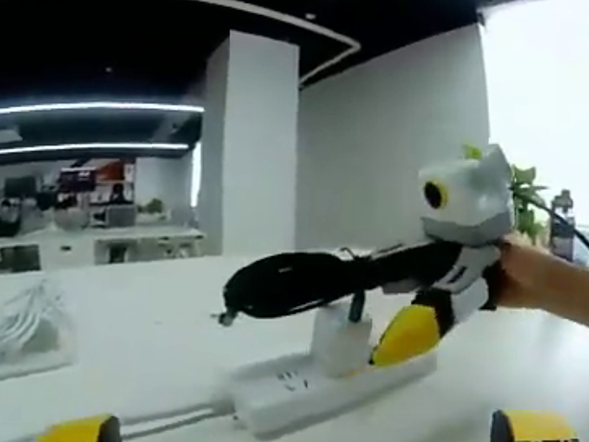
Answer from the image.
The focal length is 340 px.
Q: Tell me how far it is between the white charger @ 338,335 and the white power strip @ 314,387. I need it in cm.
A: roughly 4.3 cm
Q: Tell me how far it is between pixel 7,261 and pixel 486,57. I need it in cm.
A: Roughly 428.6 cm in a straight line.
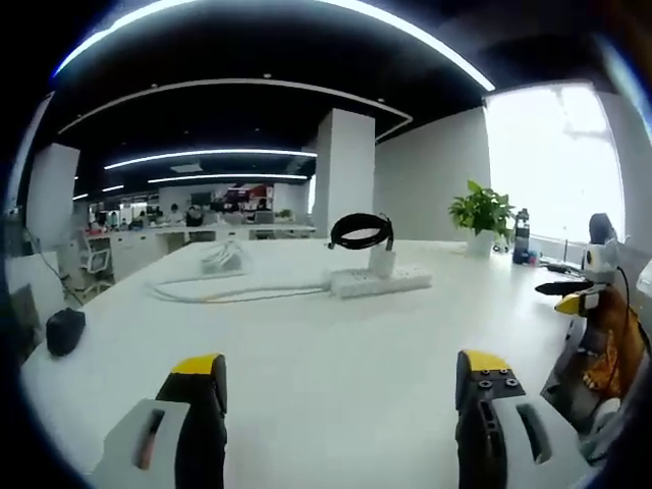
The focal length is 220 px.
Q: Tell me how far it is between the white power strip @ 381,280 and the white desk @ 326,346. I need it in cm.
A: roughly 18.3 cm
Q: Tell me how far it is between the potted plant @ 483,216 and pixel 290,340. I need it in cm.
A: Roughly 99.1 cm in a straight line.
